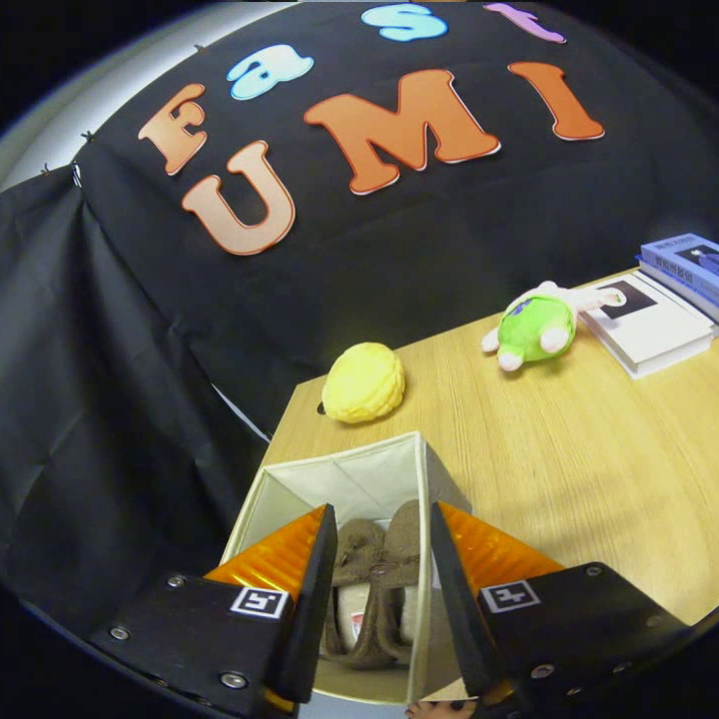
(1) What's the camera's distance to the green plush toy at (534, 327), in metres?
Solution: About 0.438 m from the camera.
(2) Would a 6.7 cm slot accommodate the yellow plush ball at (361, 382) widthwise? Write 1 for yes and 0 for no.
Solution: 0
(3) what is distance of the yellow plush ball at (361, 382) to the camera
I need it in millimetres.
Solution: The depth is 553 mm.
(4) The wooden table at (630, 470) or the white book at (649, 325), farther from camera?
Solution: Farther: the white book
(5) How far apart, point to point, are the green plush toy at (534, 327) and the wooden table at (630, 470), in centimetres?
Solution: Looks like 26.8 cm.
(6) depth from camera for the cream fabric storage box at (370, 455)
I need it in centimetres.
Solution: 28.2 cm, roughly.
